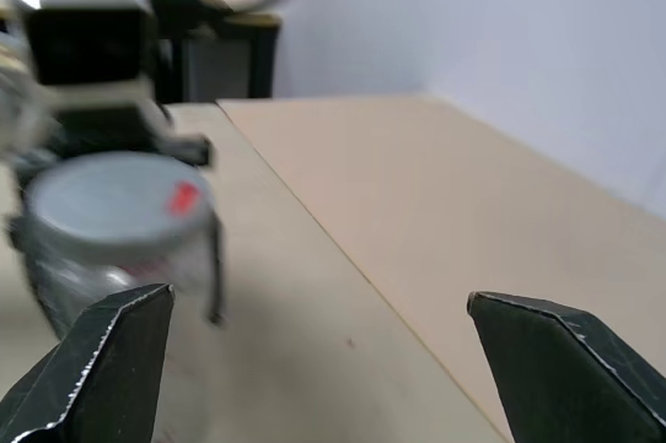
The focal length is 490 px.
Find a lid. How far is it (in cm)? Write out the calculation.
Location: (102, 206)
Opposite edges: (28, 208), (213, 208)
Size in the image = 213 - 28 = 185 px
Actual size ≈ 4.7 cm
Depth = focal length * actual size / size in the image = 490 * 4.7 / 185 = 12.4 cm
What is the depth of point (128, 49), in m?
0.170
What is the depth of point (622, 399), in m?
0.062
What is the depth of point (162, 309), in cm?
9.5
